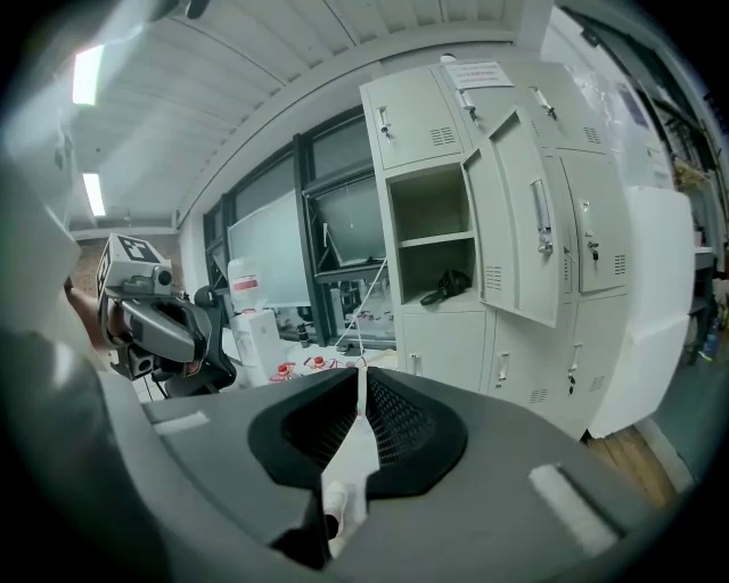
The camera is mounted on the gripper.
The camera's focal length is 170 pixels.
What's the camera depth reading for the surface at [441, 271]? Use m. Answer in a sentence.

The surface at [441, 271] lies at roughly 0.84 metres from the camera.

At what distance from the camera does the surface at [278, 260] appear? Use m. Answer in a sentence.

The z-distance from the camera to the surface at [278, 260] is 1.78 metres.

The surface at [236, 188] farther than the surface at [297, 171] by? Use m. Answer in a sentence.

From the camera, the surface at [236, 188] is more distant than the surface at [297, 171] by 0.65 metres.

